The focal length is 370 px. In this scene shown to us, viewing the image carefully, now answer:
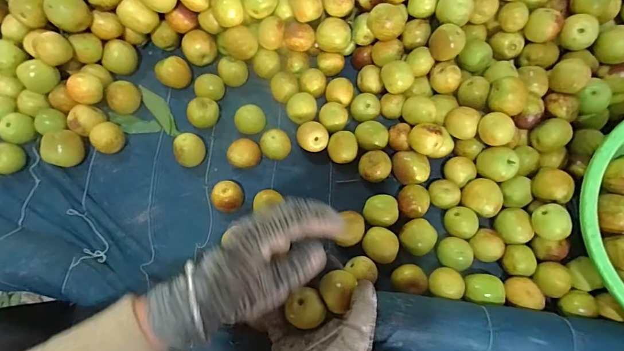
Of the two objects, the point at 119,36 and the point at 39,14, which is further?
the point at 119,36

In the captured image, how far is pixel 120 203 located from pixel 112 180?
0.031 m

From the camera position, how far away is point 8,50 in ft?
1.427

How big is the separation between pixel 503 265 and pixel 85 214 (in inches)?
18.68

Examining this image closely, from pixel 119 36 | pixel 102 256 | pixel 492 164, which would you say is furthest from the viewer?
pixel 119 36

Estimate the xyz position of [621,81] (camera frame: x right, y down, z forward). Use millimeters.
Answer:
(380, -116, 450)

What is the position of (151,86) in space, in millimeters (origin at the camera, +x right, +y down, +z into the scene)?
(-211, -117, 482)

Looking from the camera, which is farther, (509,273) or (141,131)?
(141,131)

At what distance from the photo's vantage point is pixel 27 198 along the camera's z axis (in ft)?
1.369

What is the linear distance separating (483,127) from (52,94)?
50.8 cm

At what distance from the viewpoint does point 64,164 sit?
426 mm

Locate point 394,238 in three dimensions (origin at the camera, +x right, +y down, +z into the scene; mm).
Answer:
(90, 69, 403)

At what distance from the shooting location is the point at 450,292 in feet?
1.253

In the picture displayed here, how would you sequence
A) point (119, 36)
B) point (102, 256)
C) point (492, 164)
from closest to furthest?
point (102, 256) → point (492, 164) → point (119, 36)

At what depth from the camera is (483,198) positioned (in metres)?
0.417

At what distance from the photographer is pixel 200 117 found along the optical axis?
44.1cm

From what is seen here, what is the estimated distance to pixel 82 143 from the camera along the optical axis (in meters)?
0.435

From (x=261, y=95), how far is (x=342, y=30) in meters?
0.133

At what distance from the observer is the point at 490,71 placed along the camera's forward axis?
453mm

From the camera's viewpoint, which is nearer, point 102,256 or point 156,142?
point 102,256

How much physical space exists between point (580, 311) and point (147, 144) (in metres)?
0.526

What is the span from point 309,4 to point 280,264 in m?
0.314

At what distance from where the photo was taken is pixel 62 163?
425mm
